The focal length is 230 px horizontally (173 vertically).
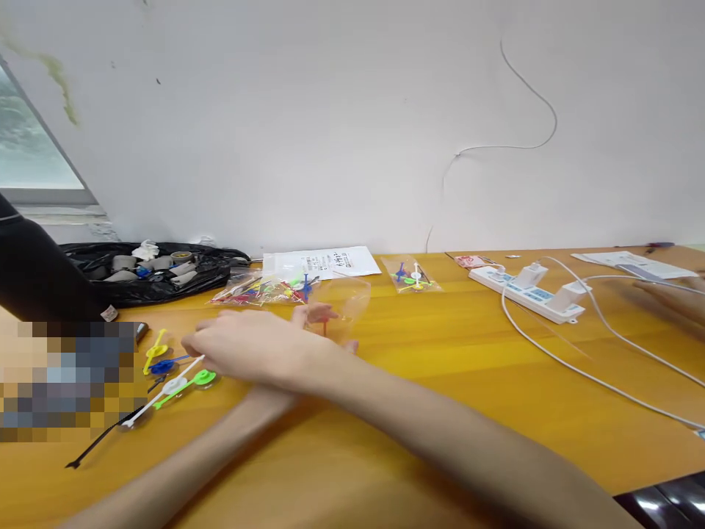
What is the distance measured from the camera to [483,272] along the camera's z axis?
0.551 meters

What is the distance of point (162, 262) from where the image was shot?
1.773 feet

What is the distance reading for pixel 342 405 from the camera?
0.551 ft

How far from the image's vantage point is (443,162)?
0.539 m

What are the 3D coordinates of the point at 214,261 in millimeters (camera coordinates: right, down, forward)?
(-306, -9, 529)

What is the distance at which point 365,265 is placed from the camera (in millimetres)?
587

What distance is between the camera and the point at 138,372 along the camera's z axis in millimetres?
297

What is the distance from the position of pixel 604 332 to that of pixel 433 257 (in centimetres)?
39.5

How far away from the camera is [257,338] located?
0.661ft

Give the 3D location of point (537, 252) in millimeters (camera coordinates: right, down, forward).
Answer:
(605, -50, 733)

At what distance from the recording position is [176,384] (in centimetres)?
28.3

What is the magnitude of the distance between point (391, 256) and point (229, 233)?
42.3cm

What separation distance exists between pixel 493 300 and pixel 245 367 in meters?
0.464

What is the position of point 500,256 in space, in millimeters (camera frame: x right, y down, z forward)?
(474, -35, 726)

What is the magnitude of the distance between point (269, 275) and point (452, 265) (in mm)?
471

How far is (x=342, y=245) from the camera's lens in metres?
0.674

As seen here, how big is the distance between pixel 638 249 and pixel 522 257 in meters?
0.511
